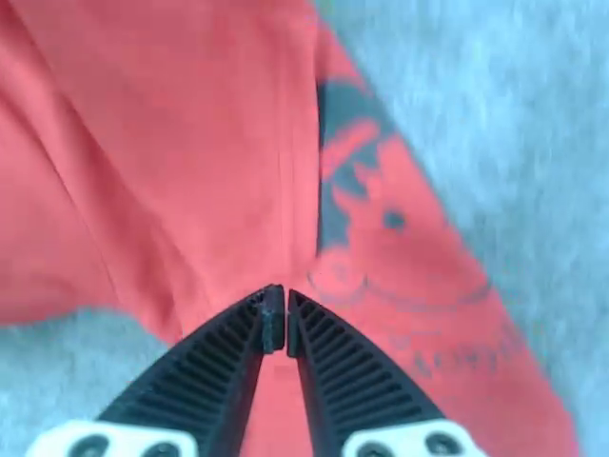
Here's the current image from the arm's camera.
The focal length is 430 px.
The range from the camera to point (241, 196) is 17.8 cm.
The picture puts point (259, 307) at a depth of 12.0 cm.
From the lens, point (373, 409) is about 8.4 cm away.
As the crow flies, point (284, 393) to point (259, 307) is 10.8 cm.
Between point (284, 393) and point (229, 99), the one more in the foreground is point (229, 99).
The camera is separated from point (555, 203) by 18.5 cm.
